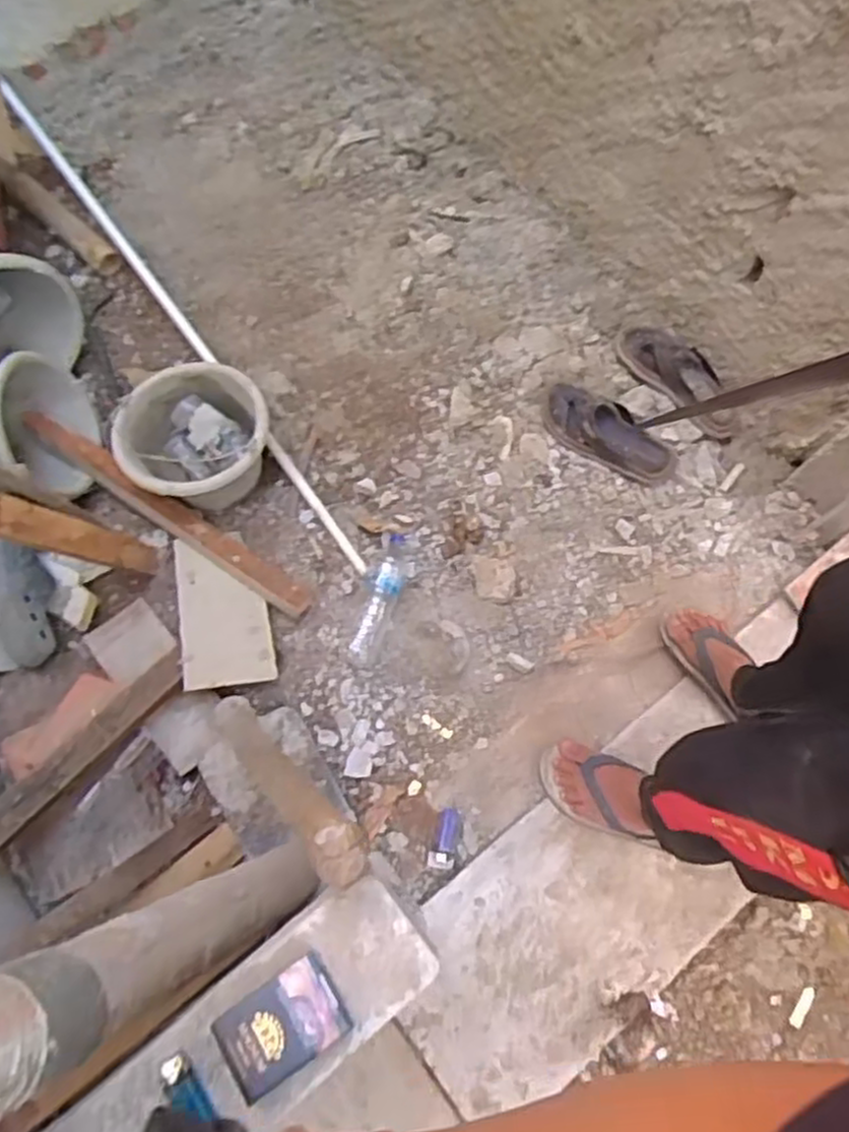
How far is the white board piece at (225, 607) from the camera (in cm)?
134.5
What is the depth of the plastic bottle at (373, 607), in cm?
137.6
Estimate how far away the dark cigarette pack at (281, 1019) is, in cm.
58.4
